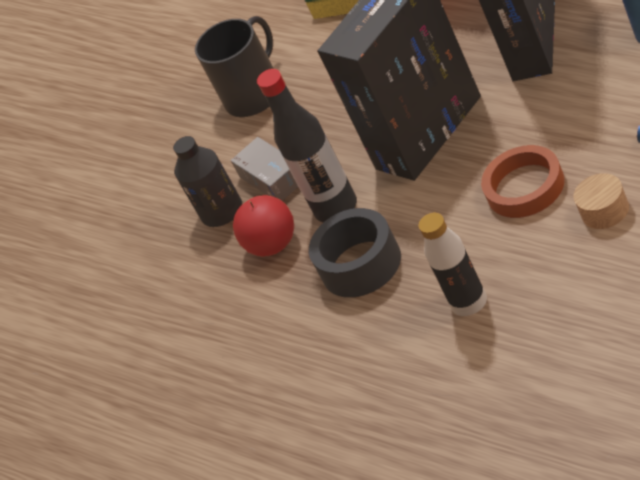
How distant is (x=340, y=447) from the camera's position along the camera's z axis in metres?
2.52

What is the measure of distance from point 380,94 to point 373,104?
0.055 ft

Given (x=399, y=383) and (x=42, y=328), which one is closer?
(x=399, y=383)

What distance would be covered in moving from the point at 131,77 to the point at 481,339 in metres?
0.82

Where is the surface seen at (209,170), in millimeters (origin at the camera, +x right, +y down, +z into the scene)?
(-141, -89, 2796)

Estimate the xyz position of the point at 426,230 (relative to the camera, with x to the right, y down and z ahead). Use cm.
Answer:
(12.2, -1.1, 250.4)

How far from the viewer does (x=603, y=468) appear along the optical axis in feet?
7.76

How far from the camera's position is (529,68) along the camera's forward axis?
110.94 inches

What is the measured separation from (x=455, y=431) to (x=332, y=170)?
420mm

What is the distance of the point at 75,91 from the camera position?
10.379ft

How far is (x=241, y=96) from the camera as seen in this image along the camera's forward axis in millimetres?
2958

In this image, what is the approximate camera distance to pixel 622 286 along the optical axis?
2533mm

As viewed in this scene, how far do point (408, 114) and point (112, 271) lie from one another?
45.1 cm

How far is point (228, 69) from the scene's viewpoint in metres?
2.92

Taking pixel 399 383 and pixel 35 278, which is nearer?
pixel 399 383

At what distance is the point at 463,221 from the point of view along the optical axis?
2698mm
